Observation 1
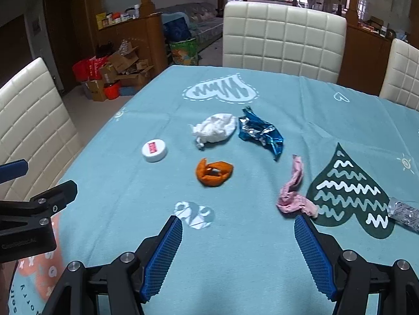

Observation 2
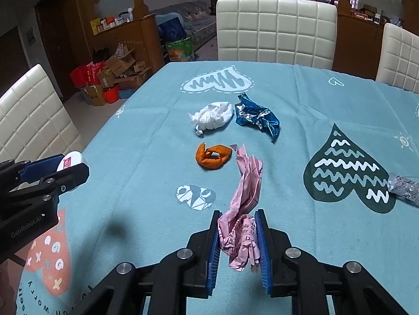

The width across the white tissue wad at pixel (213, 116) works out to 4 centimeters.
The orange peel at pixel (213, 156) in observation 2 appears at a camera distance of 27 centimeters.
